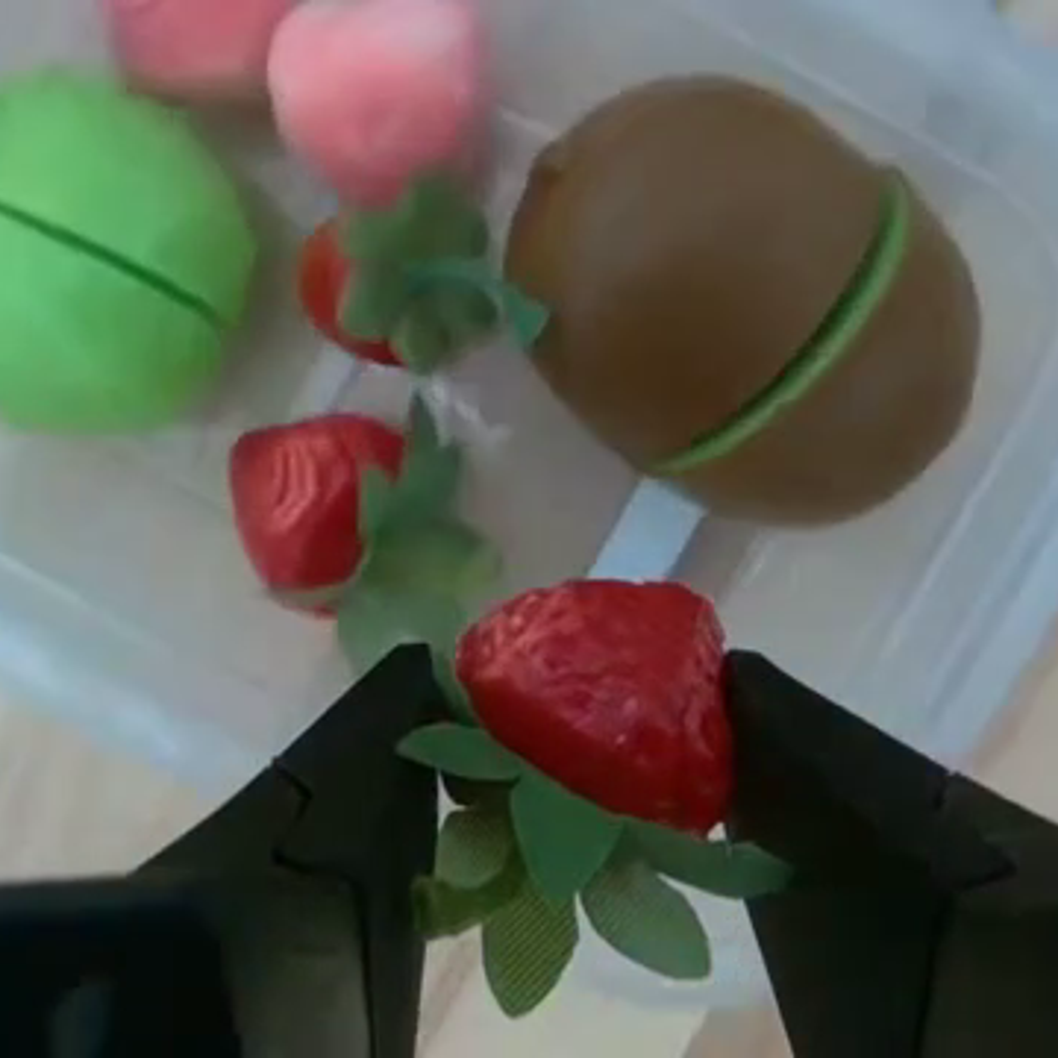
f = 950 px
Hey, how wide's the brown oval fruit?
A gripper closing on the brown oval fruit needs an opening of about 62 mm.
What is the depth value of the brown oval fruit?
The image puts the brown oval fruit at a depth of 111 mm.
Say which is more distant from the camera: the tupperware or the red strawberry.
Measured from the camera, the farther of the tupperware and the red strawberry is the tupperware.
